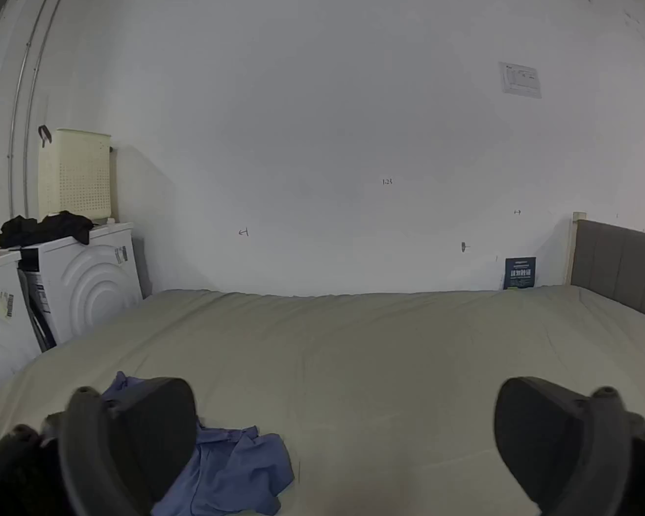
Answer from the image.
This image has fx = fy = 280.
the spot at pixel (342,479) compared to the spot at pixel (212,57), nearer: The spot at pixel (342,479).
closer: the spot at pixel (487,361) or the spot at pixel (143,52): The spot at pixel (487,361).
depth to the spot at pixel (464,374): 56.5 centimeters.
spatial distance the spot at pixel (464,374) to the spot at pixel (143,52): 209.6 centimeters.
range to the spot at pixel (140,39): 109.6 centimeters.
3D dist the spot at pixel (342,479) to the spot at pixel (212,57): 162.8 centimeters.
